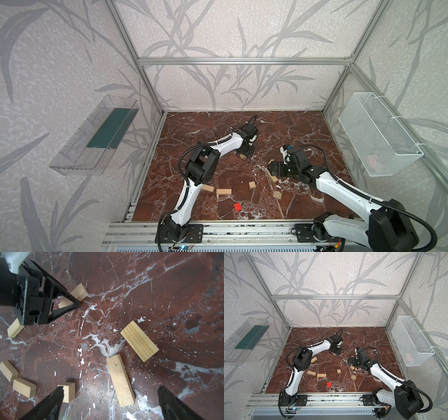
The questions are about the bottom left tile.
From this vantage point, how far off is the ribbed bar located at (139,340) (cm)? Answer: ~15.4 centimetres
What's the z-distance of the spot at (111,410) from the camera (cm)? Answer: ~17.1 centimetres
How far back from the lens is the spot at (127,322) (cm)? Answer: ~17.9 centimetres
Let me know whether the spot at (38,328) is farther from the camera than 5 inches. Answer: Yes
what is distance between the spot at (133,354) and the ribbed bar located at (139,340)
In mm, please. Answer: ~29 millimetres
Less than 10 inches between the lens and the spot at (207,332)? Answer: Yes
